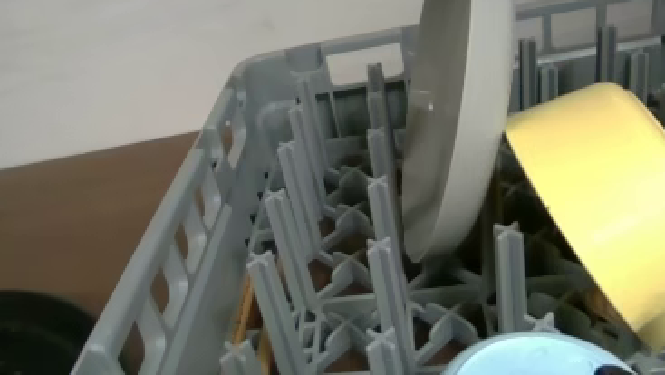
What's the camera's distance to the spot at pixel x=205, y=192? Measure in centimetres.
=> 34.3
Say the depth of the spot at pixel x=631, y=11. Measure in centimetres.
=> 48.6
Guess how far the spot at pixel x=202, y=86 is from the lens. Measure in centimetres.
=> 62.0
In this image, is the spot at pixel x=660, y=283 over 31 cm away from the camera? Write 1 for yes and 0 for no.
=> 0
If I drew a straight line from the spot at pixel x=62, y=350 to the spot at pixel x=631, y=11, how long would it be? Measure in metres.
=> 0.497
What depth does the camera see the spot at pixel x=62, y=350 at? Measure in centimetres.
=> 36.8
